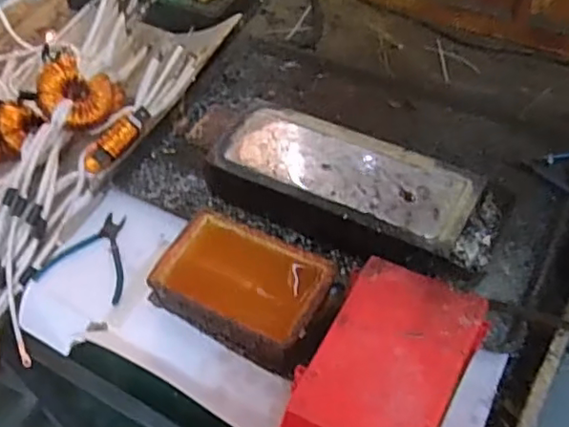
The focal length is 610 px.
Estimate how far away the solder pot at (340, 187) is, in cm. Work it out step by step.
Edge pixels: (211, 149), (492, 246)
Physical size parallel to the image plane ≈ 40.0 cm
Apparent size = sqrt((492 - 211)^2 + (246 - 149)^2) = 297 px
Depth = focal length * physical size / apparent size = 610 * 40.0 / 297 = 82.2 cm
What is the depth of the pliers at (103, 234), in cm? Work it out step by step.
Edge pixels: (111, 213), (111, 305)
Physical size parallel to the image plane ≈ 12.8 cm
Apparent size = 305 - 213 = 92 px
Depth = focal length * physical size / apparent size = 610 * 12.8 / 92 = 84.9 cm
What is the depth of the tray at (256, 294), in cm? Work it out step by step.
Edge pixels: (166, 248), (322, 339)
Physical size parallel to the image plane ≈ 22.2 cm
Apparent size = sqrt((322 - 166)^2 + (339 - 248)^2) = 181 px
Depth = focal length * physical size / apparent size = 610 * 22.2 / 181 = 74.8 cm
